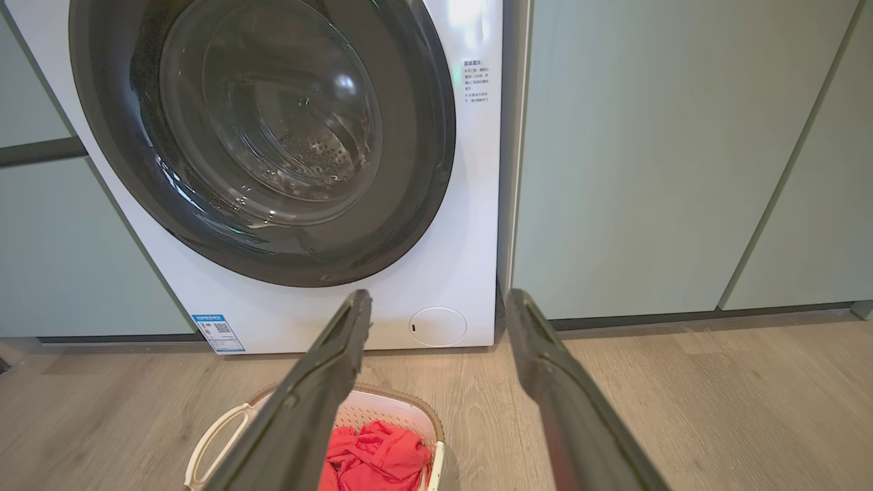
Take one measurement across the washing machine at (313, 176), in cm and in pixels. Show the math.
Actual span ≈ 60.0 cm
Edge pixels: (101, 176), (498, 176)
Span in the image = 498 - 101 = 397 px
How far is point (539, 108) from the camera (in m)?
0.445
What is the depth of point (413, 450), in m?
0.453
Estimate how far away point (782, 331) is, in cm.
68.4
